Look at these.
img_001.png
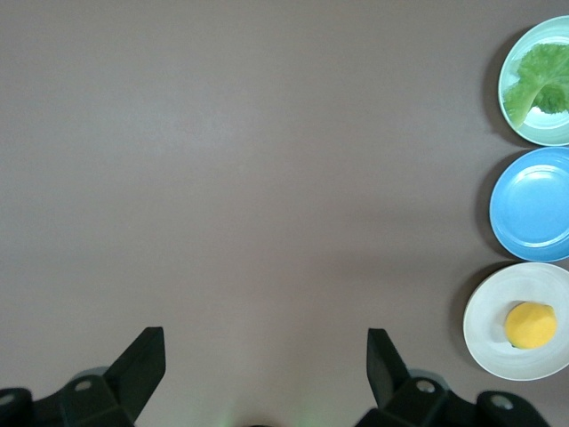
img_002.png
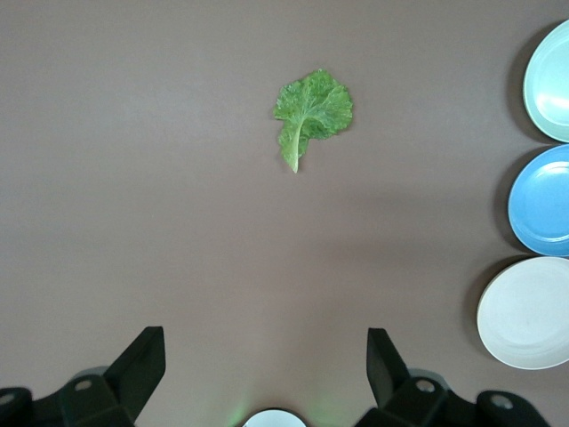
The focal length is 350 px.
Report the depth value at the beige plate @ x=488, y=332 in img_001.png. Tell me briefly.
Estimated at 25.0 in.

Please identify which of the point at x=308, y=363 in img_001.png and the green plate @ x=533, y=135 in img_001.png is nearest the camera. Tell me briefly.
The green plate @ x=533, y=135 in img_001.png is the nearer one.

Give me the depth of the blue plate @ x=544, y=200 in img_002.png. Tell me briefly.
Around 23.8 in.

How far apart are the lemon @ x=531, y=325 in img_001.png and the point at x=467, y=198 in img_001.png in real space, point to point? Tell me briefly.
About 9.5 in.

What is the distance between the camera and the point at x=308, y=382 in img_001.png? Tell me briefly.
26.3 in.

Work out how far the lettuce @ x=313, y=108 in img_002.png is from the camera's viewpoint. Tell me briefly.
Estimated at 22.8 in.

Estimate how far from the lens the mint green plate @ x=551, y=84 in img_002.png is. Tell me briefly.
22.2 in from the camera.

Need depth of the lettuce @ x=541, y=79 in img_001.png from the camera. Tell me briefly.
The lettuce @ x=541, y=79 in img_001.png sits about 21.7 in away.

